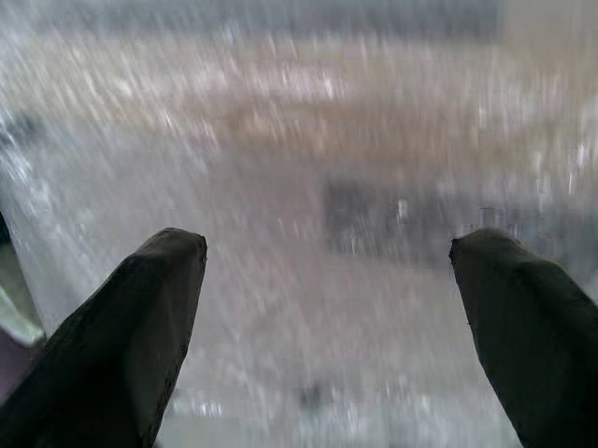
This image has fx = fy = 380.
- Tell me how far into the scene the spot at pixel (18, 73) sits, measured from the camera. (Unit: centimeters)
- Somewhere near 24.1 centimeters.
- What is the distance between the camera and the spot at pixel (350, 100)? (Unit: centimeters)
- It's 16.7 centimeters away.
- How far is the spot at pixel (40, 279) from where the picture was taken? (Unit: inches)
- 12.9 inches or so.
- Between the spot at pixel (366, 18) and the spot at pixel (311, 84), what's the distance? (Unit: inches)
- That's roughly 1.4 inches.
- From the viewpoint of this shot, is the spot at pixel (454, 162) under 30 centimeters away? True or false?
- true
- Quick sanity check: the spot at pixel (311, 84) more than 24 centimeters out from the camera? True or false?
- false
